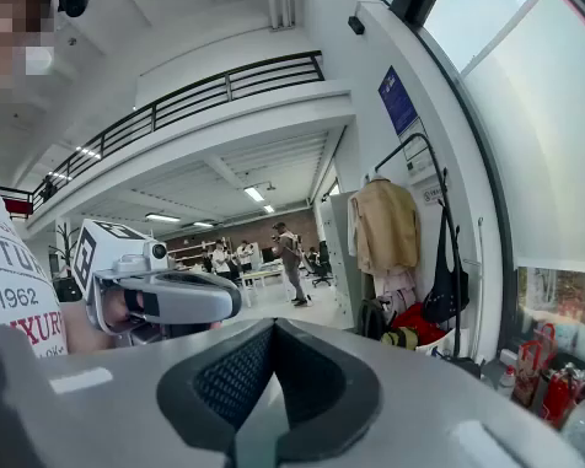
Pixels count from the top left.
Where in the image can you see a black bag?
<445, 288>
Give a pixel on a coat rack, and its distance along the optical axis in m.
<441, 182>, 0.80 metres
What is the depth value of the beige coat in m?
The depth is 1.43 metres.
